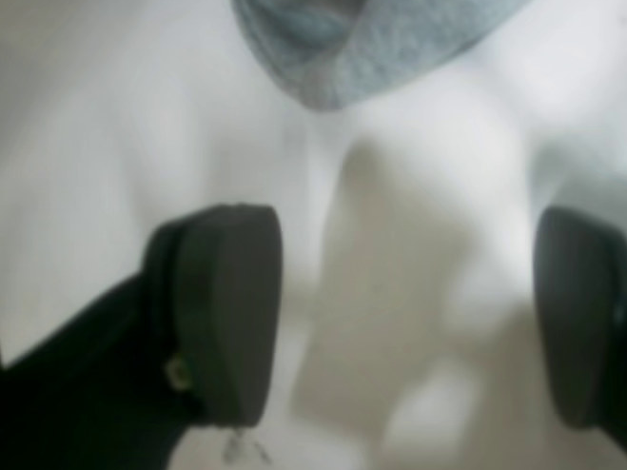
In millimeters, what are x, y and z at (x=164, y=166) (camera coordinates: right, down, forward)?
(-55, -25, 212)

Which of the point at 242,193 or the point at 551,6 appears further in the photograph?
the point at 242,193

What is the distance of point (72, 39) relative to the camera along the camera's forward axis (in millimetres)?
273

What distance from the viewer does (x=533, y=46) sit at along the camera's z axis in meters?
0.132

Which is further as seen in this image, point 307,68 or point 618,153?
point 307,68

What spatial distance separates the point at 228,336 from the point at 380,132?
0.090 m

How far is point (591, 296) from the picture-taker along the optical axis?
0.251 feet

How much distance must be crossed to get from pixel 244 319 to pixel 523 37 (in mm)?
103

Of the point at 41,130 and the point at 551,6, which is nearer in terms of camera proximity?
the point at 551,6

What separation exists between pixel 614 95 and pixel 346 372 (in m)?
0.099

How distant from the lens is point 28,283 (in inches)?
9.78

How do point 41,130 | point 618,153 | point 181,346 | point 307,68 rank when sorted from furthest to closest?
1. point 41,130
2. point 307,68
3. point 618,153
4. point 181,346

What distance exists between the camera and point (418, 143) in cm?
14.7

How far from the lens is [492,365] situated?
12.0 cm

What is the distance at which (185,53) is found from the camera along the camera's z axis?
0.722ft

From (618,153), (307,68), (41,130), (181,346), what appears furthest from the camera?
(41,130)

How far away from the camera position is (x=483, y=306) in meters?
0.125

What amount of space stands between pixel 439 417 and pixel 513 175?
0.064 metres

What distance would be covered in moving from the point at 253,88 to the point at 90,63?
105mm

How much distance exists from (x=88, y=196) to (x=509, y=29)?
18.0 cm

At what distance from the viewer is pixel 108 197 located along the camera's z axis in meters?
0.228

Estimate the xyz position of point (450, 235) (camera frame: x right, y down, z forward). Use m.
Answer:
(0.036, 0.000, 0.135)

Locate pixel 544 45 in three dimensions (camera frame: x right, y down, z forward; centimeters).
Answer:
(6.0, -4.9, 13.0)
